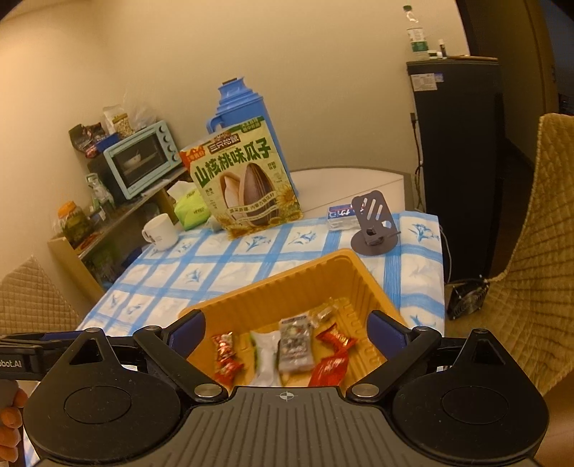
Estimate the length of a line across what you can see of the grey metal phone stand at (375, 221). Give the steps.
Real size ≈ 11.5 cm
Edge pixels: (375, 190), (375, 256)
Apparent size = 256 - 190 = 66 px
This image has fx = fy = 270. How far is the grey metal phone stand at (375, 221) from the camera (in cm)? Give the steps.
Distance from the camera = focal length * real size / apparent size = 270 * 11.5 / 66 = 47.0 cm
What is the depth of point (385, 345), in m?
0.107
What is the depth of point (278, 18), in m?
0.839
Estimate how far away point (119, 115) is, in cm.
114.1
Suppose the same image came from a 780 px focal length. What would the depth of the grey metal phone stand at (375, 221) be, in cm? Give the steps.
Distance from the camera = focal length * real size / apparent size = 780 * 11.5 / 66 = 135.9 cm
